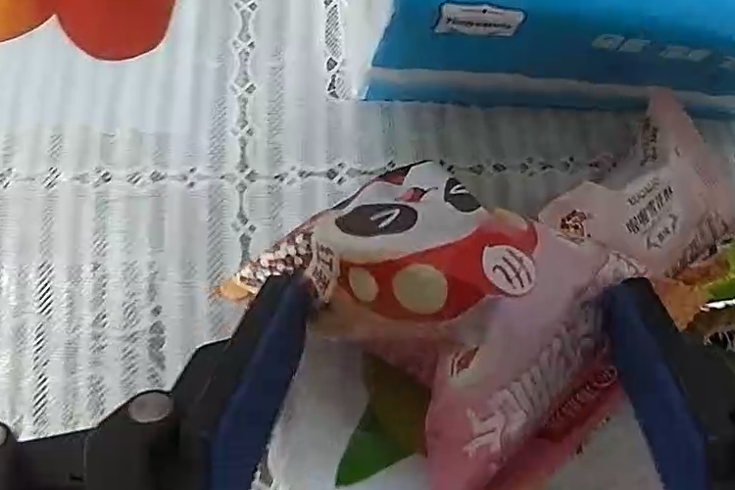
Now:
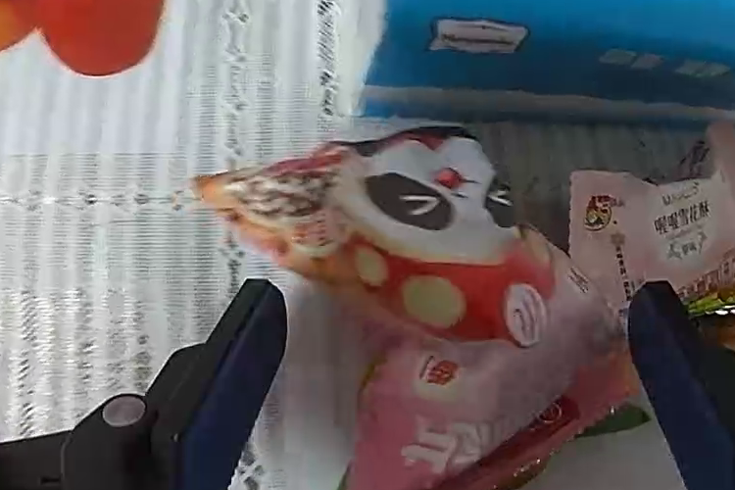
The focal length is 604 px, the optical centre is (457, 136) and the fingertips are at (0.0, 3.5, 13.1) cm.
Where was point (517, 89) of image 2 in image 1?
[513, 72]
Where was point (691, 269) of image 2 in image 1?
[663, 258]
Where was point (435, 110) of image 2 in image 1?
[435, 93]
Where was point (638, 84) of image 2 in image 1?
[626, 68]
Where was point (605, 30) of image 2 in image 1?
[596, 16]
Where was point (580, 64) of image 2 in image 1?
[573, 48]
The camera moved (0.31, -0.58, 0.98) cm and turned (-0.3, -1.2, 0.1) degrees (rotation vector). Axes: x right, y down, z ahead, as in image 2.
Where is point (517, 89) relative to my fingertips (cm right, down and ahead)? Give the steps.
Same point in image 1: (513, 72)
Lens distortion: small
With the camera's turn undone = (513, 72) rotated by (0.3, 1.2, -0.1) degrees = (526, 69)
Shift in y = 69 - 89 = -20 px
Pixels from centre = 69 - 136 = -67 px
Depth = (focal length × move down - pixels from centre × move ahead) / shift = (604 × (-0.58) - (-67) × 0.98) / (-20) = (-350.32 - (-65.66)) / (-20) = -284.66 / (-20) = 14.2 cm
Right of the camera = (x - centre x) × depth / focal length = (517 - 457) × 14.2 / 604 = 1.4 cm
Down from the camera = (y - centre y) × depth / focal length = (89 - 136) × 14.2 / 604 = -1.1 cm
From the fingertips = (right, down, depth) - fingertips = (1.4, -1.1, 14.2) - (0.0, 3.5, 13.1) = (1.4, -4.6, 1.1) cm
Between the fingers? no
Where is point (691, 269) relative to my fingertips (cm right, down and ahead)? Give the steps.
Same point in image 1: (663, 258)
Lens distortion: too large to triangulate
Depth by eye ≈ 14.9 cm
Right of the camera ≈ 6.2 cm
Down from the camera ≈ 3.6 cm
From the fingertips = (right, down, depth) - fingertips = (6.2, 3.6, 14.9) - (0.0, 3.5, 13.1) = (6.2, 0.1, 1.8) cm
Between the fingers? no
